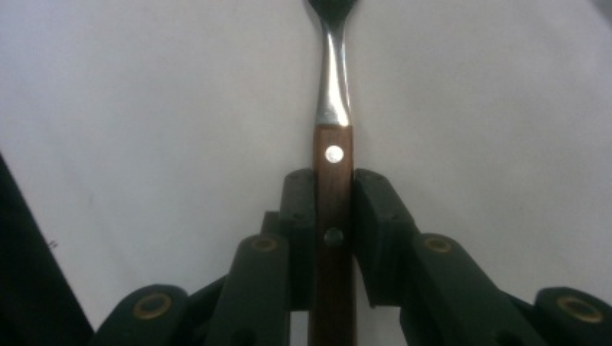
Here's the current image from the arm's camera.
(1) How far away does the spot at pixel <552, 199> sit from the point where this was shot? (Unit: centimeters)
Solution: The estimated depth of the spot at pixel <552, 199> from the camera is 11 cm.
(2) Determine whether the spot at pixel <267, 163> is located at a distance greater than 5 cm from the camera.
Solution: yes
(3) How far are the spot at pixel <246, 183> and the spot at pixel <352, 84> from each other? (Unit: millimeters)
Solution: In the real scene, the spot at pixel <246, 183> and the spot at pixel <352, 84> are separated by 55 mm, point to point.
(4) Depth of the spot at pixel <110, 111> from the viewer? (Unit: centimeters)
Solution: The spot at pixel <110, 111> is at a depth of 12 cm.
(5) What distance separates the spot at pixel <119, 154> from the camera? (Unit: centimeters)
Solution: Relative to the camera, the spot at pixel <119, 154> sits at a depth of 12 cm.
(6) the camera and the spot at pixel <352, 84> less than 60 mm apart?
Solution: no
